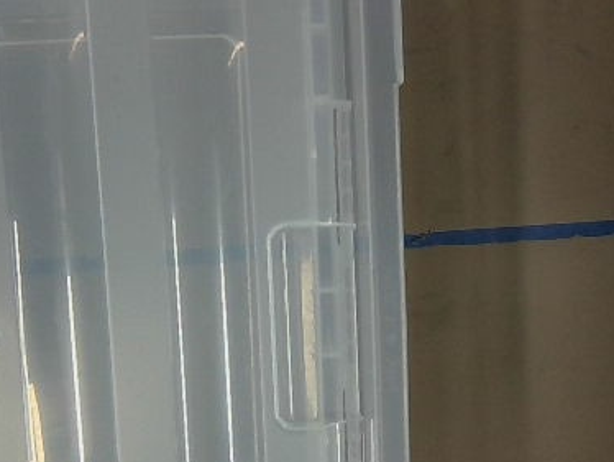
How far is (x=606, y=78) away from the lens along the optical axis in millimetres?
493

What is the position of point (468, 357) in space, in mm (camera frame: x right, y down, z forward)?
(107, 83, 500)

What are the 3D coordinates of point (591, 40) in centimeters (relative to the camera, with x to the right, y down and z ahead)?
(18.1, -12.1, 49.2)

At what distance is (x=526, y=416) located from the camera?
1.651 feet

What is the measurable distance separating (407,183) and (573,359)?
0.16 metres

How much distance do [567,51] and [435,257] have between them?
15.4 centimetres

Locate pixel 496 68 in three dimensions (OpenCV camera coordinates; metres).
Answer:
(0.120, -0.103, 0.490)

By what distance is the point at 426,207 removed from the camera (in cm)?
49.3

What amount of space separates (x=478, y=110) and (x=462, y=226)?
74 mm

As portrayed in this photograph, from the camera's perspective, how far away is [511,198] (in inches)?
19.50

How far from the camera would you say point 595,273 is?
0.50 m

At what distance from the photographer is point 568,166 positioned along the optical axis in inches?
19.51

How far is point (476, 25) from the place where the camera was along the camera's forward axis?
0.49 m

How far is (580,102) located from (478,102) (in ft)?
0.22

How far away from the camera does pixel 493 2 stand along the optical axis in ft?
1.60

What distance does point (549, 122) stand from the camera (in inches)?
19.43
